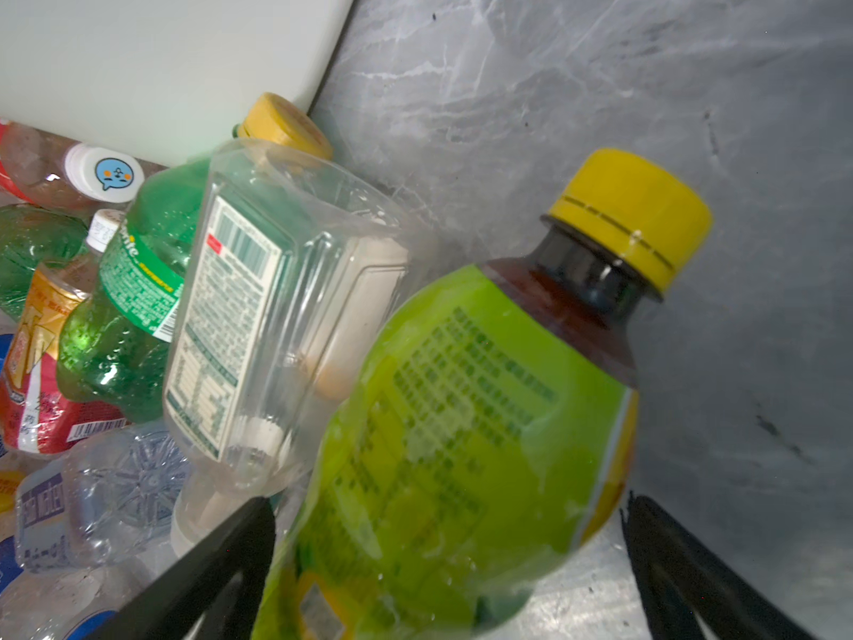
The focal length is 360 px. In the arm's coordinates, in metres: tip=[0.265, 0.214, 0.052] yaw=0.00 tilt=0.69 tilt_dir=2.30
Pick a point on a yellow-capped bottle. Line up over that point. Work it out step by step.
Yellow-capped bottle: at (473, 468)
Going straight down, the gripper lands at: (444, 516)
Error right in the image ≈ 0.018 m
Error up in the image ≈ 0.022 m
Image right, in the arm's axes = (cos(yaw), sin(yaw)) = (cos(0.00), sin(0.00)) = (1.000, 0.000)
Image up, in the arm's axes = (-sin(yaw), cos(yaw)) = (0.000, 1.000)
Move = error right · image right + error up · image up = 0.018 · (1.000, 0.000) + 0.022 · (0.000, 1.000) = (0.018, 0.022) m
Goal = tip + move = (0.265, 0.214) + (0.018, 0.022) = (0.283, 0.236) m
Length of the move = √(0.018² + 0.022²) = 0.028 m
Already lined up (within 0.02 m)? 0.028 ≥ 0.02, so no
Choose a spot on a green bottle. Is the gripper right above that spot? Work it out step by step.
Green bottle: at (117, 332)
Going straight down, the gripper lands at: (444, 516)
Error right in the image ≈ -0.142 m
Error up in the image ≈ 0.044 m
Image right, in the arm's axes = (cos(yaw), sin(yaw)) = (cos(0.00), sin(0.00)) = (1.000, 0.000)
Image up, in the arm's axes = (-sin(yaw), cos(yaw)) = (0.000, 1.000)
Move = error right · image right + error up · image up = -0.142 · (1.000, 0.000) + 0.044 · (0.000, 1.000) = (-0.142, 0.044) m
Goal = tip + move = (0.265, 0.214) + (-0.142, 0.044) = (0.123, 0.258) m
Length of the move = √((-0.142)² + 0.044²) = 0.149 m
Lined up (within 0.02 m)? 0.149 ≥ 0.02, so no
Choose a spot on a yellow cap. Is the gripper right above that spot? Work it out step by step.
Yellow cap: at (626, 203)
Going straight down, the gripper lands at: (444, 516)
Error right in the image ≈ 0.043 m
Error up in the image ≈ 0.069 m
Image right, in the arm's axes = (cos(yaw), sin(yaw)) = (cos(0.00), sin(0.00)) = (1.000, 0.000)
Image up, in the arm's axes = (-sin(yaw), cos(yaw)) = (0.000, 1.000)
Move = error right · image right + error up · image up = 0.043 · (1.000, 0.000) + 0.069 · (0.000, 1.000) = (0.043, 0.069) m
Goal = tip + move = (0.265, 0.214) + (0.043, 0.069) = (0.308, 0.283) m
Length of the move = √(0.043² + 0.069²) = 0.081 m
Lined up (within 0.02 m)? 0.081 ≥ 0.02, so no
